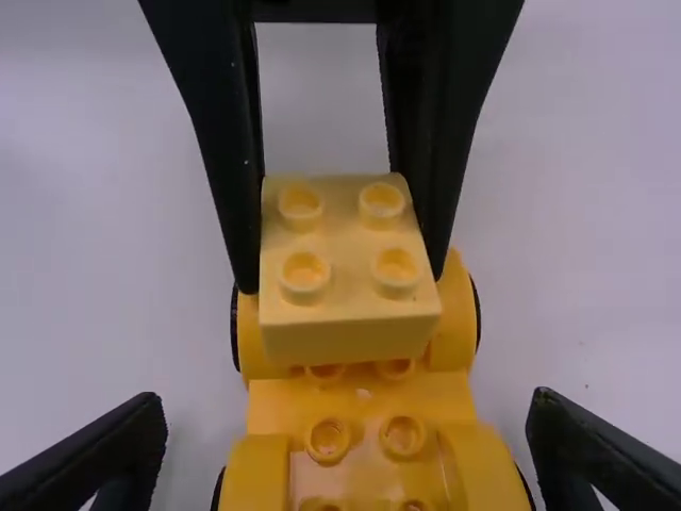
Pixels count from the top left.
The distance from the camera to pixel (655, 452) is 0.06 metres.
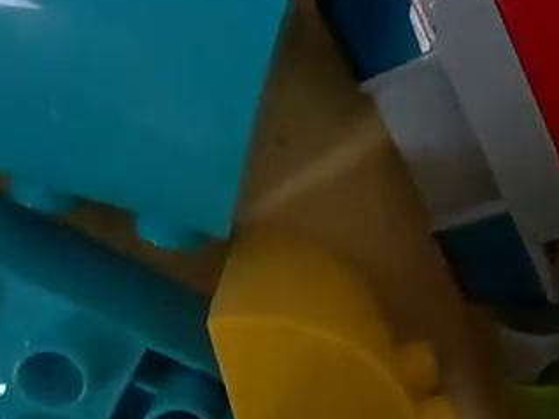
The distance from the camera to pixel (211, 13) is 0.06 metres.
